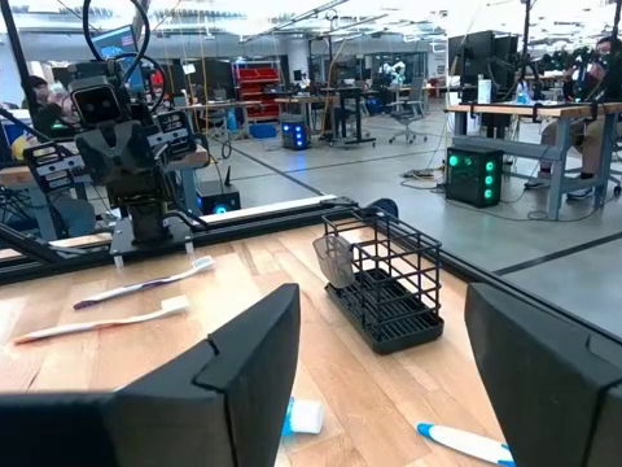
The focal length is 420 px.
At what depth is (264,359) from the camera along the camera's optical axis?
0.244 feet

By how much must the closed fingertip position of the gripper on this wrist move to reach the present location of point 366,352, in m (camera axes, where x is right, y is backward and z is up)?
(0.034, -0.303, -0.099)

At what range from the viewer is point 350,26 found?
5.606 metres

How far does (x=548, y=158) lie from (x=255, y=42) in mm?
4173

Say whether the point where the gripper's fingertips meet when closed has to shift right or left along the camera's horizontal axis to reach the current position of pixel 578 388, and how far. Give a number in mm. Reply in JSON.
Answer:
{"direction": "right", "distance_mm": 20}

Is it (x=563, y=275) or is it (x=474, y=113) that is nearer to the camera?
(x=563, y=275)

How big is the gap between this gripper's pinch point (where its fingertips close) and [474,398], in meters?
0.279

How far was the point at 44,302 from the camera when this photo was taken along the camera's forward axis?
1.902 feet

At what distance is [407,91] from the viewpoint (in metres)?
6.004

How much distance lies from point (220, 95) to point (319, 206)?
5427 millimetres

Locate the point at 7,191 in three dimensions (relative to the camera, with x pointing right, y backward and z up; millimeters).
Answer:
(-1236, -1823, 173)

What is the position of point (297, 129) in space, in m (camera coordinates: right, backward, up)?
(-0.179, -6.040, 1.495)

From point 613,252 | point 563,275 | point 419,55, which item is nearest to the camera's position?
point 563,275

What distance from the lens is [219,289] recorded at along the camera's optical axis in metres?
0.570

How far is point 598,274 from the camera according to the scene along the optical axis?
86.87 inches

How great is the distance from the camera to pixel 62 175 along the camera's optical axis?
523mm

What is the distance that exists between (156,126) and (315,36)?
5.667 m

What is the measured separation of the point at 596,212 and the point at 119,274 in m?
3.554

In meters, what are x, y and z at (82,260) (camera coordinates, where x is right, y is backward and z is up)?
(-0.351, -0.681, -0.041)

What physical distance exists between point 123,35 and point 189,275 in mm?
2857

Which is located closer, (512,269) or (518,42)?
(512,269)

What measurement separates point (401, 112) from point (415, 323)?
235.02 inches

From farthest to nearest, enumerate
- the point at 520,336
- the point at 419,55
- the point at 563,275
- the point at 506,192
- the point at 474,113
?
the point at 419,55 > the point at 506,192 > the point at 474,113 > the point at 563,275 > the point at 520,336

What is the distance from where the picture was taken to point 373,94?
580.7 cm

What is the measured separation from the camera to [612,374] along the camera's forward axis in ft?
0.189

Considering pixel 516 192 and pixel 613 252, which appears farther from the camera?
pixel 516 192

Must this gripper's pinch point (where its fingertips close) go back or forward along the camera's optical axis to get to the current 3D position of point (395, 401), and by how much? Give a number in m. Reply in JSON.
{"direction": "forward", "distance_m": 0.233}
